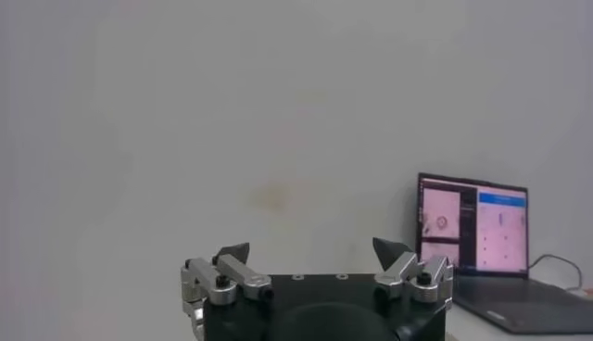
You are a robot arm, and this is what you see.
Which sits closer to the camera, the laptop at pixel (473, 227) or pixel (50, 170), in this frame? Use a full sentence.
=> Of the laptop at pixel (473, 227) and pixel (50, 170), the shallower in depth is pixel (50, 170).
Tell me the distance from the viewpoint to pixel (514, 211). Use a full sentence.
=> Seen from the camera, pixel (514, 211) lies at a depth of 81.4 centimeters.
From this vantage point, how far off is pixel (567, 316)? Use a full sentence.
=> As far as I can tell, pixel (567, 316) is 55.0 centimeters from the camera.
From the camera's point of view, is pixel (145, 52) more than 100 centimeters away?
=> no
